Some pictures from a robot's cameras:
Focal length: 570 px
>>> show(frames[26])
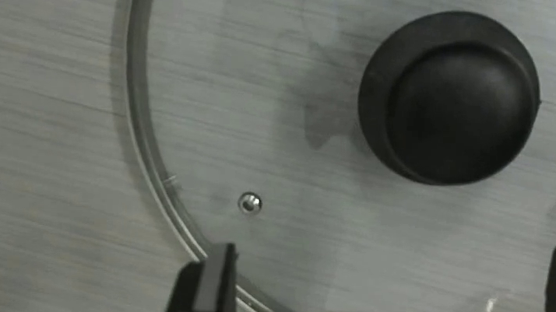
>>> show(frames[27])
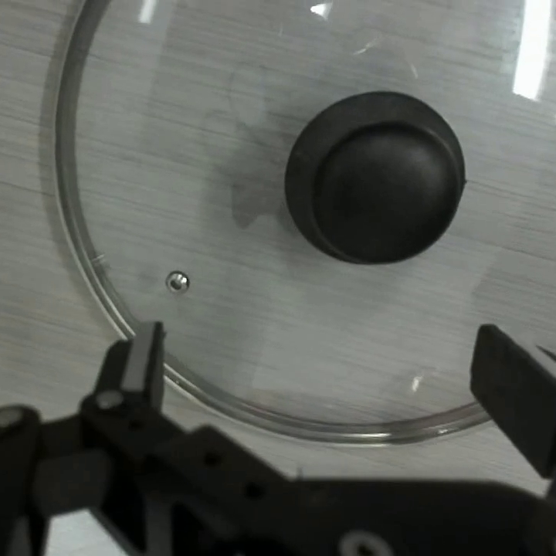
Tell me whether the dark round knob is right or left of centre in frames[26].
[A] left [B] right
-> [B]
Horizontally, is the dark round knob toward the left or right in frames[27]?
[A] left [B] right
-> [B]
